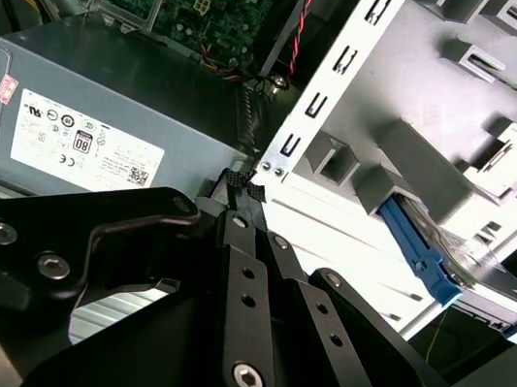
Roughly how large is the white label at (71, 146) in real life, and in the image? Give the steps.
Real span ≈ 7.7 cm
Edges: (16, 122), (151, 181)
Apparent span = √((151 − 16)² + (181 − 122)²) = 147 px
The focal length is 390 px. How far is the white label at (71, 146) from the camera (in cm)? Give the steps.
Depth = focal length × real span ÷ apparent span = 390 × 7.7 ÷ 147 = 20.4 cm
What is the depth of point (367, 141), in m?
0.356
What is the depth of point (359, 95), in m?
0.333
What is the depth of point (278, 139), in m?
0.184
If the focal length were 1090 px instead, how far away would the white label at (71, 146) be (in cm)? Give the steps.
Depth = focal length × real span ÷ apparent span = 1090 × 7.7 ÷ 147 = 57.1 cm
